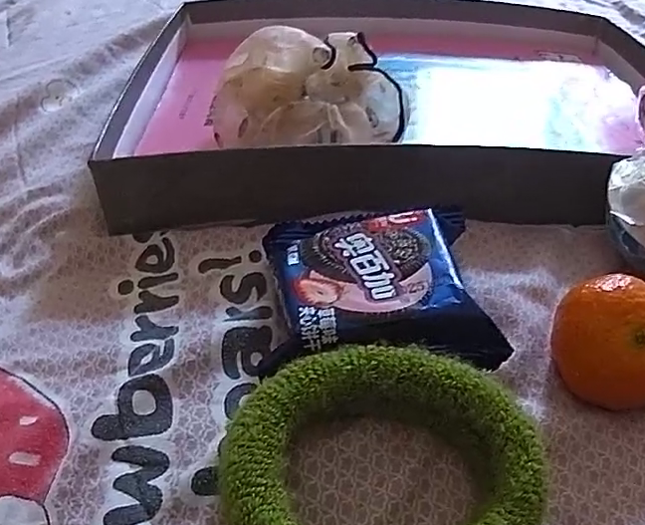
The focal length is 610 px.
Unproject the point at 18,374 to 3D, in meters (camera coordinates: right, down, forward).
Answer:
(-0.098, 0.031, 0.178)

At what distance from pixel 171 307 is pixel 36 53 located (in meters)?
0.314

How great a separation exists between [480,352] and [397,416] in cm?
2.9

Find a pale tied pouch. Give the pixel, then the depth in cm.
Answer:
(293, 100), 25.5 cm

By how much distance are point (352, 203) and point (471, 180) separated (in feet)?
0.152

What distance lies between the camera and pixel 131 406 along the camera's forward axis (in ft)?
0.544

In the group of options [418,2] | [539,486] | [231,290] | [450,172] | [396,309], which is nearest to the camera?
[539,486]

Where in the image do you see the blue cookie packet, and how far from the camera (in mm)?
(377,289), 172 mm

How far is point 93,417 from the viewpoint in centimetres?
16.3

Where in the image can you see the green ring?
[383, 479]

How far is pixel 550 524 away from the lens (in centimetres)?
14.1

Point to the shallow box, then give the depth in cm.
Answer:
(341, 188), 23.2 cm

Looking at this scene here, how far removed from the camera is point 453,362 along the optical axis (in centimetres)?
15.2

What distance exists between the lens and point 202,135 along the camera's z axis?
0.964 ft

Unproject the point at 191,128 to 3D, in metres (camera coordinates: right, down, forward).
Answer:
(-0.066, -0.069, 0.301)

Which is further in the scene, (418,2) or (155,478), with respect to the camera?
(418,2)

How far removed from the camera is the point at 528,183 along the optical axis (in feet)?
0.765

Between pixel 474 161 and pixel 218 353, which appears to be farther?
pixel 474 161

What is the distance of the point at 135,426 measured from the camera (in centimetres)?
16.2

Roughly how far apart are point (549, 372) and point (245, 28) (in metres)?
0.326

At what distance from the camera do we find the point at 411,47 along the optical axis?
389 millimetres
